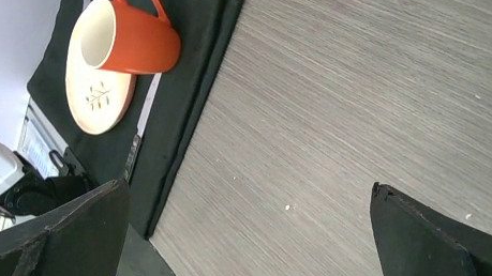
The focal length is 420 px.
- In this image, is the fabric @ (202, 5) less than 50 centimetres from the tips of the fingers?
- yes
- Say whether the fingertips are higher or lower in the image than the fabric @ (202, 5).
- lower
